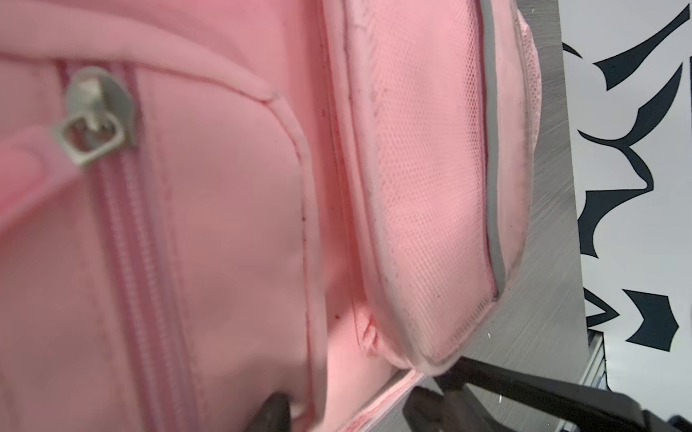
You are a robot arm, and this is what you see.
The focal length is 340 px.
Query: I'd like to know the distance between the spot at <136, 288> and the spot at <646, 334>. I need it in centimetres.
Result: 75.0
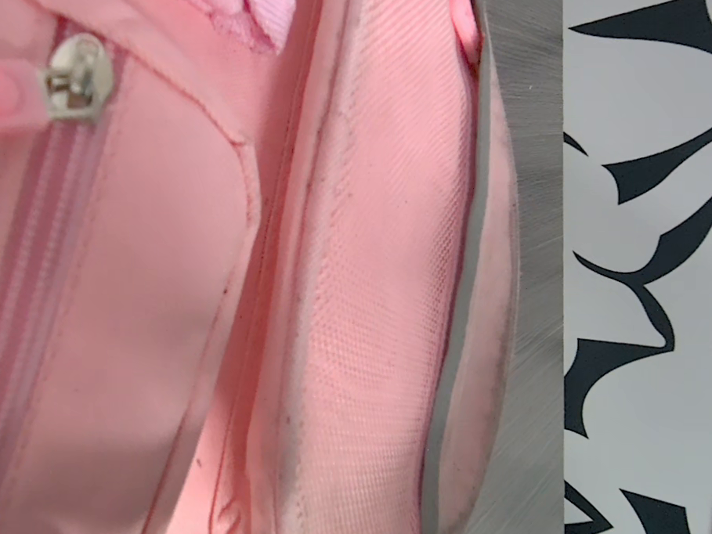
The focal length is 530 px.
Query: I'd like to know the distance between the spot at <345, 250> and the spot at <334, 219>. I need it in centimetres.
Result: 1.0
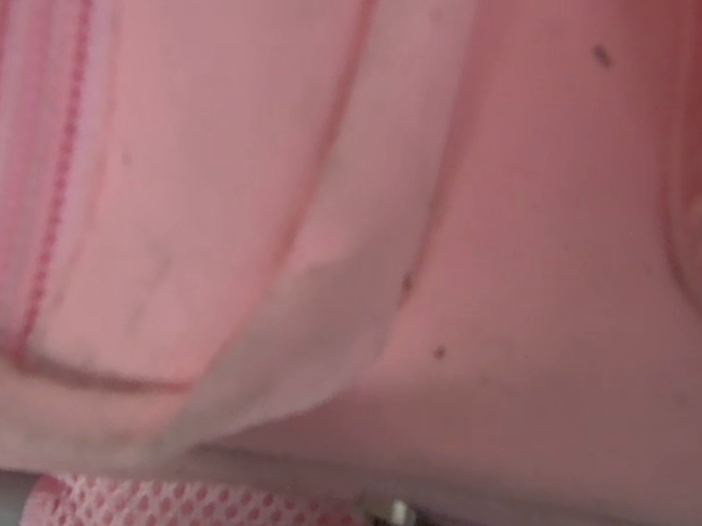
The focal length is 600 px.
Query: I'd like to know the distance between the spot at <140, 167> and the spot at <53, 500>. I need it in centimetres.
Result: 7.6
